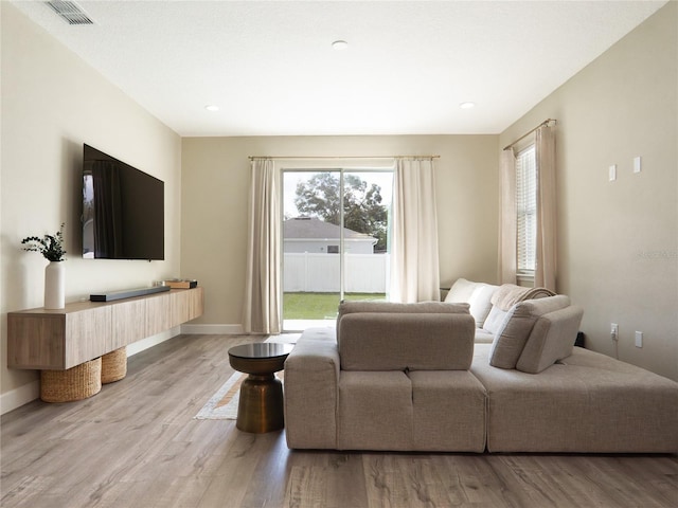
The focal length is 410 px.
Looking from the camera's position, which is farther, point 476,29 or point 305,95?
point 305,95

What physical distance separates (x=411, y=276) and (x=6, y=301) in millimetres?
4141

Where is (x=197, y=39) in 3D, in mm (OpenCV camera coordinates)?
(-1073, -1628, 3111)

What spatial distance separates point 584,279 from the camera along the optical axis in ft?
11.8

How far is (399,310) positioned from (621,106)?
245cm

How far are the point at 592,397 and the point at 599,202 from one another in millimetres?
1947

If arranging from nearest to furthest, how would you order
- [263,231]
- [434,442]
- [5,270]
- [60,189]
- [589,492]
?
[589,492], [434,442], [5,270], [60,189], [263,231]

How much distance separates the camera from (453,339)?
2.26 meters

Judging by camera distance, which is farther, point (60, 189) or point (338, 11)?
point (60, 189)

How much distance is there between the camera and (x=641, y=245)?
292 centimetres

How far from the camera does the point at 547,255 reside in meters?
3.94

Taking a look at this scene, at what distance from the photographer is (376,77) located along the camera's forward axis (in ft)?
12.3

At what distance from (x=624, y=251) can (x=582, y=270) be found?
562mm

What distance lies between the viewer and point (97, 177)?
354 cm

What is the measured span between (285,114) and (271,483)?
3.95 metres

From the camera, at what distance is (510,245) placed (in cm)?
492

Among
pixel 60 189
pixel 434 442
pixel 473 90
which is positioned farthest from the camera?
pixel 473 90

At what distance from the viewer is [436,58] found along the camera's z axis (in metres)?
3.40

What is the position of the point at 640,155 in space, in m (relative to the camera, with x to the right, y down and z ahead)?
(2.15, -0.71, 2.92)

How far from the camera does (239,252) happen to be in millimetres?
5668

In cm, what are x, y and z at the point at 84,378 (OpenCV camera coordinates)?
(-188, 92, 302)

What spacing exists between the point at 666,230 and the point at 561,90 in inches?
74.6

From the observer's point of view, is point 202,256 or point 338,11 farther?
point 202,256
